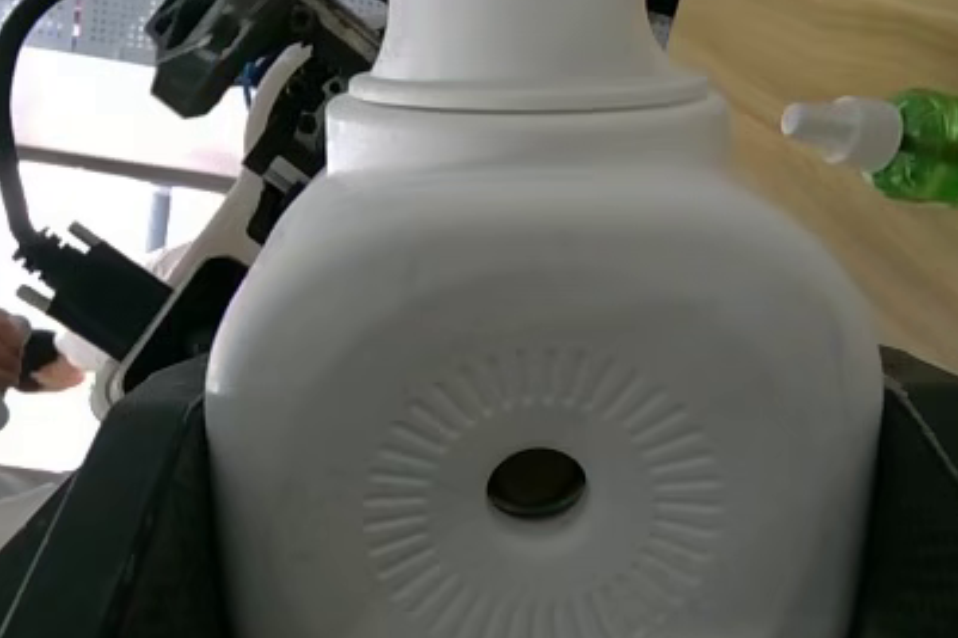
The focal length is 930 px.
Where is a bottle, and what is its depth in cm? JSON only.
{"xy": [925, 146], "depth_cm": 37.6}
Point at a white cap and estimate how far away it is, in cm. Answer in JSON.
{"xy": [856, 130], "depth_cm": 36.9}
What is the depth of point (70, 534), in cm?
6.6
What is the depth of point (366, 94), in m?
0.082
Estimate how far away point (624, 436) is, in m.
0.076
